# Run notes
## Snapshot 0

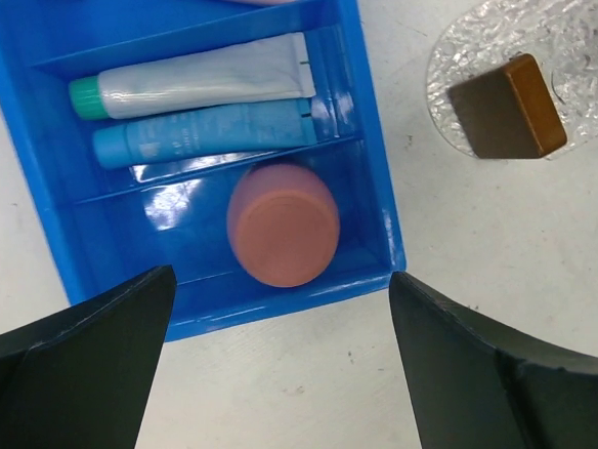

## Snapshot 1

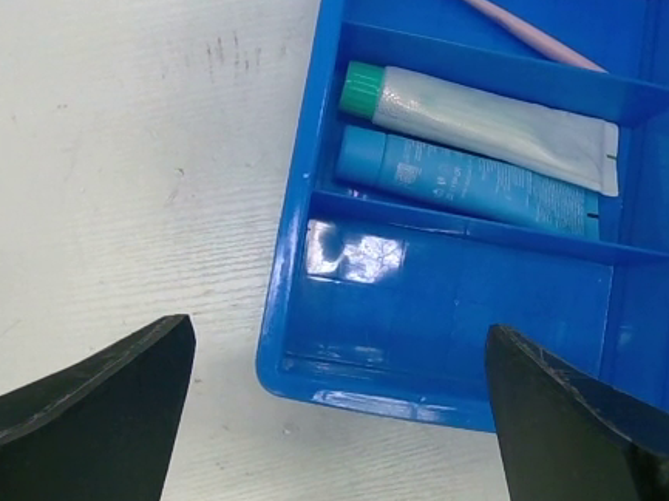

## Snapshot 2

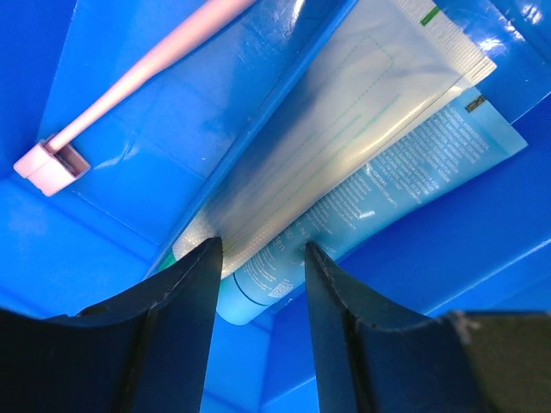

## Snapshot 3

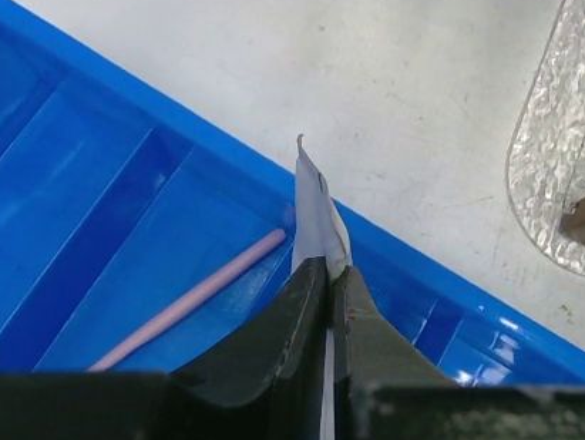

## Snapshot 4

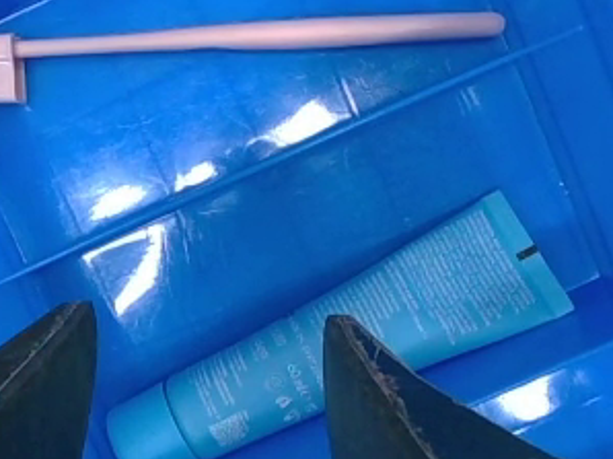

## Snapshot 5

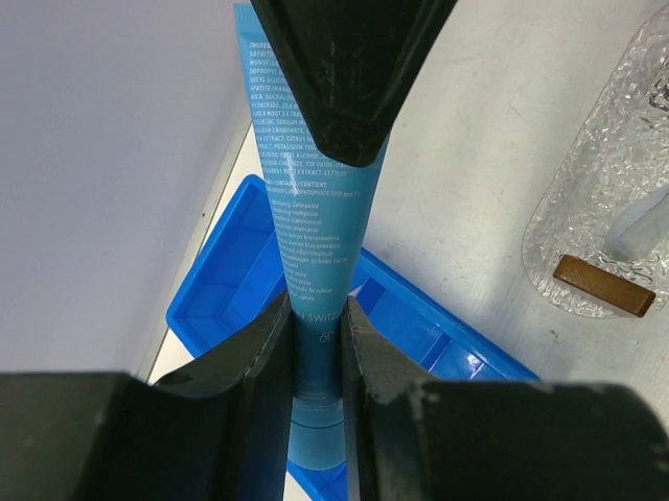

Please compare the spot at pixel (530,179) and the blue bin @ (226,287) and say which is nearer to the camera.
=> the spot at pixel (530,179)
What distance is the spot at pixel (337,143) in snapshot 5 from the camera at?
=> approximately 8.5 cm
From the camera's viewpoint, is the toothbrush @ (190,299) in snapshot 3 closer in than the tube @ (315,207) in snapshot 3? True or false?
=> false
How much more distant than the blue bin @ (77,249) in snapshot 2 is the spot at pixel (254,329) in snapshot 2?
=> approximately 3.0 cm
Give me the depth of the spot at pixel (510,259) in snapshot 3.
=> approximately 31.2 cm
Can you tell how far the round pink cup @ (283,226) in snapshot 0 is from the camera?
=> approximately 20.6 cm
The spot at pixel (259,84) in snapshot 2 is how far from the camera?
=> approximately 13.6 cm
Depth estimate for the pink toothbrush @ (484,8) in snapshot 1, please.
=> approximately 34.3 cm
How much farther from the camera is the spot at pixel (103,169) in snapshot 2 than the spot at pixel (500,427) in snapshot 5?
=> 13.8 cm
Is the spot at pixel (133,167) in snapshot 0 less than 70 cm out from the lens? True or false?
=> true
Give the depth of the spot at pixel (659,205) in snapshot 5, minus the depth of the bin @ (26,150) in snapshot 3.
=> -12.4 cm
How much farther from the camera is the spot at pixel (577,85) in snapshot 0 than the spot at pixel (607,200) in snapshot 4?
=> 6.2 cm
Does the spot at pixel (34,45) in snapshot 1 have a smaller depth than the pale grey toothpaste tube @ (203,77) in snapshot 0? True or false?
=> false
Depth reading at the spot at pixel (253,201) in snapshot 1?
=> approximately 34.1 cm
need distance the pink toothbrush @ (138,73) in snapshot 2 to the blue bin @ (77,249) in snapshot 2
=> approximately 9.0 cm
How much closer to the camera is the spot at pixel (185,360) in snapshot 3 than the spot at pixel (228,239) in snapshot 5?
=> 17.0 cm
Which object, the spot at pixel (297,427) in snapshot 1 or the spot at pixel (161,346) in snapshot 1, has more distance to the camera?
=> the spot at pixel (297,427) in snapshot 1
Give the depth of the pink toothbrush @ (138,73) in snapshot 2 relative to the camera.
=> approximately 12.8 cm
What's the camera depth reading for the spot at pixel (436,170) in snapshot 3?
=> approximately 32.2 cm
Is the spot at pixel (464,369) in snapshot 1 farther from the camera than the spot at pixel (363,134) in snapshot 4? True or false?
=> true
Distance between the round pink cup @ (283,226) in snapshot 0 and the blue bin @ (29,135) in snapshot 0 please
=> approximately 14.6 cm
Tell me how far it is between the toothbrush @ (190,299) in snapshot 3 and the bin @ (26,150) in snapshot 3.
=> approximately 12.4 cm
